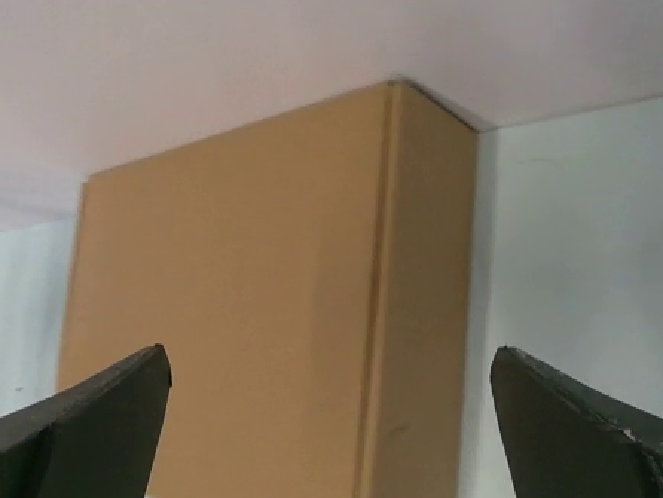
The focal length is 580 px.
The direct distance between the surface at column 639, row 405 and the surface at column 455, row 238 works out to 4 inches.
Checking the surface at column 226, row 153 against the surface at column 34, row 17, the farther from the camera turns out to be the surface at column 226, row 153.
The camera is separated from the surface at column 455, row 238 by 10 inches.
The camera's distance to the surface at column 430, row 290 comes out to 9 inches.
